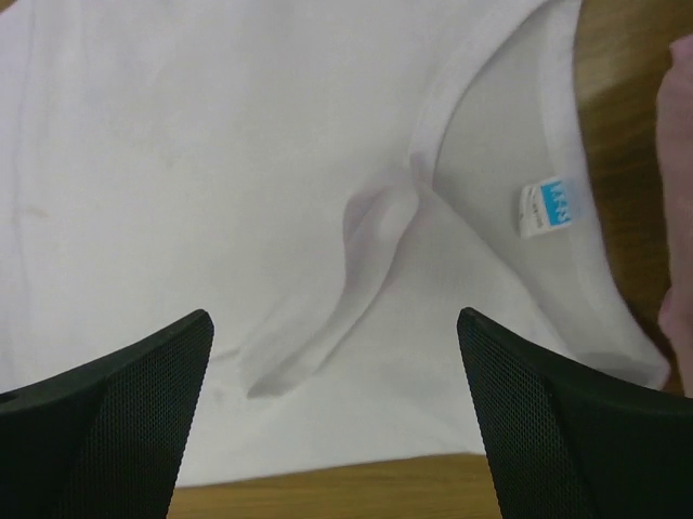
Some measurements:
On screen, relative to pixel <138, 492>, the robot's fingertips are higher.
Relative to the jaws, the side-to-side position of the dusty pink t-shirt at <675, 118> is 150 mm right.
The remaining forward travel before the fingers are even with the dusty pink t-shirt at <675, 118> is 85 mm.
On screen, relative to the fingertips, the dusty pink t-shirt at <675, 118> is higher.
